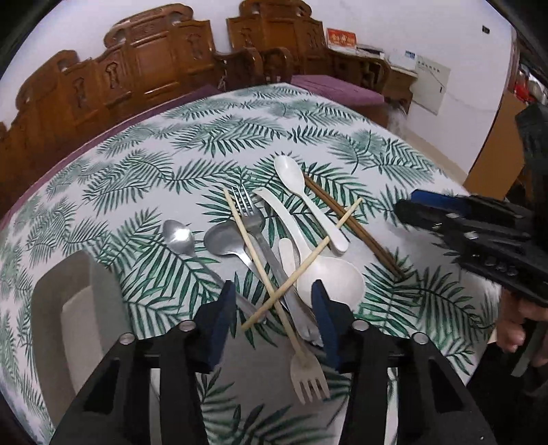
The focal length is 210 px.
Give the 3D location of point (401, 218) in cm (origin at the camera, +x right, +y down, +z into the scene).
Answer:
(9.7, -1.1, 13.9)

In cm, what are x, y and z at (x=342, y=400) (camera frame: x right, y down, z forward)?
(5.4, 13.2, 12.0)

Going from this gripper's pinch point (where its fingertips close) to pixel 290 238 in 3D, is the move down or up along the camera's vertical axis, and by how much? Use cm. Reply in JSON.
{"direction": "up", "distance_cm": 2.9}

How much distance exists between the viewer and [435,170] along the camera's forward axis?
0.300 metres

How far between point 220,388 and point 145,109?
1265 mm

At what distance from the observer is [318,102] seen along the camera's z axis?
46.7 centimetres

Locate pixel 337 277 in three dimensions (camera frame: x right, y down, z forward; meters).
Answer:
(0.056, 0.039, 0.176)

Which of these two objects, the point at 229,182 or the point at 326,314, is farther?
the point at 229,182

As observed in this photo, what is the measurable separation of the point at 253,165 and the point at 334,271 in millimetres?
188

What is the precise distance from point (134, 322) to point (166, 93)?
3.934 ft

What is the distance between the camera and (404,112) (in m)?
1.256

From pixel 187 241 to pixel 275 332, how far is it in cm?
12.3

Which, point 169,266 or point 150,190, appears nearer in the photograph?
point 169,266

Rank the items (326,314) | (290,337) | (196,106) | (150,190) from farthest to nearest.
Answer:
(196,106) → (150,190) → (290,337) → (326,314)

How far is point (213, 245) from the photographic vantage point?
207 millimetres

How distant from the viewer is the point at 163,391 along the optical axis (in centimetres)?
4.0

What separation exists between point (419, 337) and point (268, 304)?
0.391 ft

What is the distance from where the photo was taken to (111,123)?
78.2 centimetres

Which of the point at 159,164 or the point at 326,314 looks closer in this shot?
the point at 326,314

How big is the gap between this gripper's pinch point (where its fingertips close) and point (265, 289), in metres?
0.054

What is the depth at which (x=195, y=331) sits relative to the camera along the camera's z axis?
0.071m

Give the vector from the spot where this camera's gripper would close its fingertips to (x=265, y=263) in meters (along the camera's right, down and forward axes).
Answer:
(-0.007, -0.006, 0.066)

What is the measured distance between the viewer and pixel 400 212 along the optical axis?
139 millimetres

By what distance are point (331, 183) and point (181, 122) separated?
0.376 meters

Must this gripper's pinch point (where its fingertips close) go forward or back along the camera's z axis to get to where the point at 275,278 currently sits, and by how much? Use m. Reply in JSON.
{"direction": "forward", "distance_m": 0.057}

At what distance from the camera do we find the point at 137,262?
7.69 inches

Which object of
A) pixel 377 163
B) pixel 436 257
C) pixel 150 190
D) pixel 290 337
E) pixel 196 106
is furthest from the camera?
pixel 196 106
